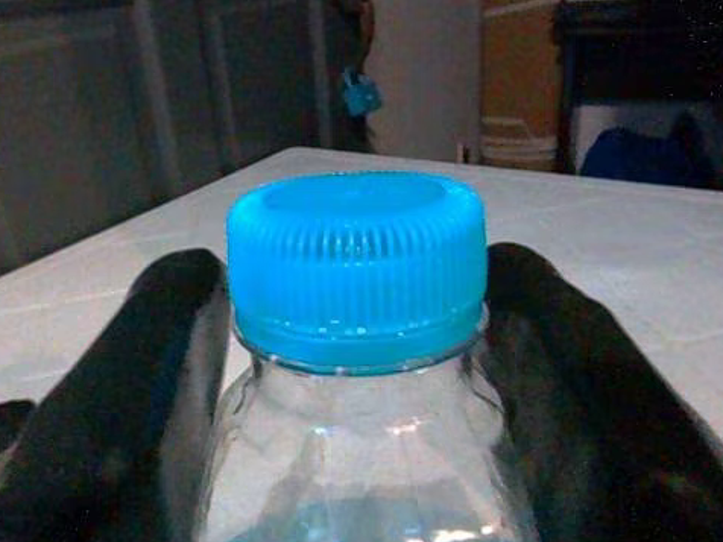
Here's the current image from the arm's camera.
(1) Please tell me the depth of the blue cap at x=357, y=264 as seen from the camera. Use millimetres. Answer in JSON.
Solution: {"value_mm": 67}
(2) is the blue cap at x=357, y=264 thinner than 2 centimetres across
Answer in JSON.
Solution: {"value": false}
